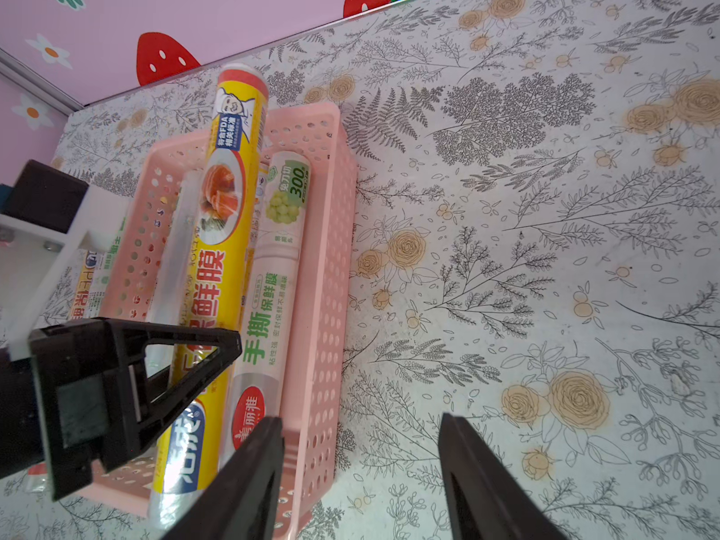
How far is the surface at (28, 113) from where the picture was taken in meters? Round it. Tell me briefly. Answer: The depth is 0.61 meters.
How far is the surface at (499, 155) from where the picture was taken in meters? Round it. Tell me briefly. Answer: The depth is 0.31 meters.
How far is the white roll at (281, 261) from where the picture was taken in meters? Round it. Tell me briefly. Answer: The depth is 0.31 meters.
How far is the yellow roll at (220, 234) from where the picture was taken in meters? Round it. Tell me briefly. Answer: The depth is 0.23 meters.
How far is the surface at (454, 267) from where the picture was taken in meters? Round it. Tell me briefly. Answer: The depth is 0.30 meters.
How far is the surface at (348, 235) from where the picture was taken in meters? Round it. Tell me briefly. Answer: The depth is 0.31 meters.
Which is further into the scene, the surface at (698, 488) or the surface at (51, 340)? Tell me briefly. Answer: That would be the surface at (698, 488).
